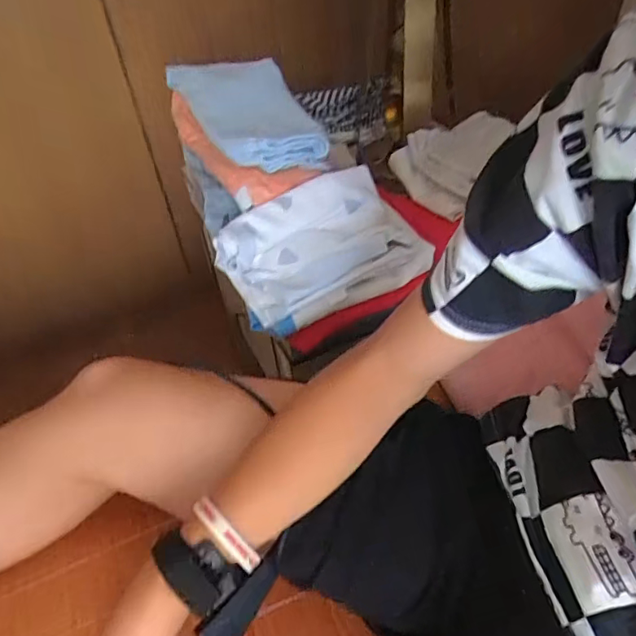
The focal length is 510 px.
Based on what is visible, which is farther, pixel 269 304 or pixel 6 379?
pixel 6 379

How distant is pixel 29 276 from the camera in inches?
68.74

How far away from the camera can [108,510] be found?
1.758ft

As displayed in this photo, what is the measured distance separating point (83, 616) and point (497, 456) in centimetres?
40.3

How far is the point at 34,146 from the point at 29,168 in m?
0.092

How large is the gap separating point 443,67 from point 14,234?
137.1 centimetres

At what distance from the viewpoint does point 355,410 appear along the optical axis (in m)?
0.404

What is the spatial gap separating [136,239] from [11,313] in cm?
41.4

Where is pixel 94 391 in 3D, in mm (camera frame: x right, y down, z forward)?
(-211, 69, 480)

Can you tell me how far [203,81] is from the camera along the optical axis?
0.883m

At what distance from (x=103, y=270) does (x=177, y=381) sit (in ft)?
4.666

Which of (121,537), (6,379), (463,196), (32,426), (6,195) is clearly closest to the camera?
(32,426)

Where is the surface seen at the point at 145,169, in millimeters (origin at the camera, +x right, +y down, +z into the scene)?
(-442, -380, 1298)

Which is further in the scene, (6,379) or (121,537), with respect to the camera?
(6,379)

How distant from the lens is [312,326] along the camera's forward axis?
61.8 centimetres

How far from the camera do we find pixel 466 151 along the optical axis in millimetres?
770

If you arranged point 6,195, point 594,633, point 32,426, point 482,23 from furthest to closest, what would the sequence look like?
1. point 6,195
2. point 482,23
3. point 32,426
4. point 594,633

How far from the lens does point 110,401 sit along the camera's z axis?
0.471m

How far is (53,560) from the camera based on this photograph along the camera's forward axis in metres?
0.511

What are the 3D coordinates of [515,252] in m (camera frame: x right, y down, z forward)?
(0.113, -0.038, 0.286)

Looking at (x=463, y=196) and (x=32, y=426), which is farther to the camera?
(x=463, y=196)

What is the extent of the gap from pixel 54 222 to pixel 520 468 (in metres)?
1.555

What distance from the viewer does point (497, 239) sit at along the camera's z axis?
0.293m
